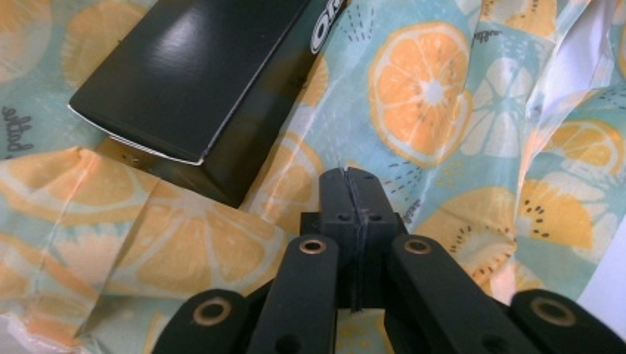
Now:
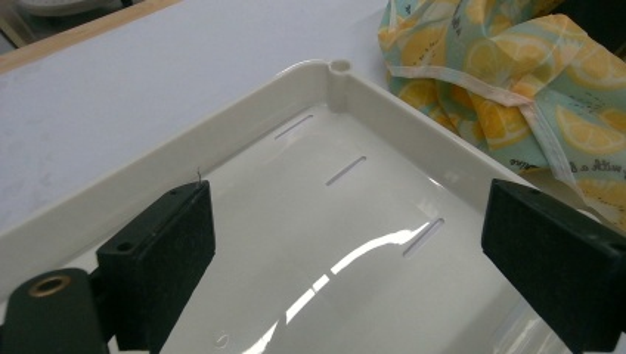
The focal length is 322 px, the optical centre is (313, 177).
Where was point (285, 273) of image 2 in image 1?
out of view
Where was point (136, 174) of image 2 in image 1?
out of view
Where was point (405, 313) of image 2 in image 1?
out of view
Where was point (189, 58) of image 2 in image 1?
out of view
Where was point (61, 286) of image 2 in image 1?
on the gripper
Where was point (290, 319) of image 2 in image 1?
out of view
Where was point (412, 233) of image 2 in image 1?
out of view
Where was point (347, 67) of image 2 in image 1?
out of view
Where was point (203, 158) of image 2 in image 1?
out of view
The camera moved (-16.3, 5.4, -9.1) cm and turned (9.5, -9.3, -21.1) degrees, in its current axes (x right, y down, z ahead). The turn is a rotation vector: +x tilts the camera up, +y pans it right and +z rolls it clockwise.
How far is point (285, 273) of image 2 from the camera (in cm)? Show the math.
In image 1: out of view, so can't triangulate
Depth by eye ≈ 17.7 cm
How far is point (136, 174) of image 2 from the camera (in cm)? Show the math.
In image 1: out of view, so can't triangulate
Depth by eye ≈ 19.0 cm
